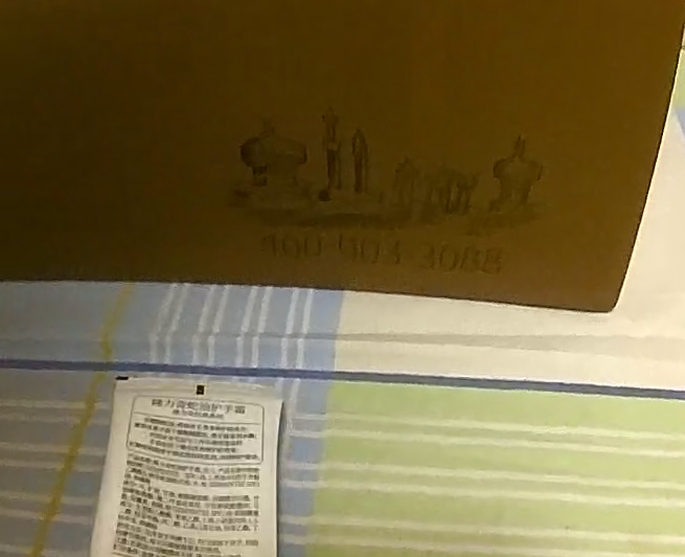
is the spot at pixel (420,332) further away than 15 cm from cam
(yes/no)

Yes

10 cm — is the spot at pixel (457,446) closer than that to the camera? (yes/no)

No

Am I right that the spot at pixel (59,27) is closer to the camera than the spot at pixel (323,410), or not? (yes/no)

Yes

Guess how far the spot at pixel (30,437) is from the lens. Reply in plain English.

Estimated at 22.6 cm.

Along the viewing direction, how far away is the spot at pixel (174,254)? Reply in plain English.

It's 26.0 cm away.

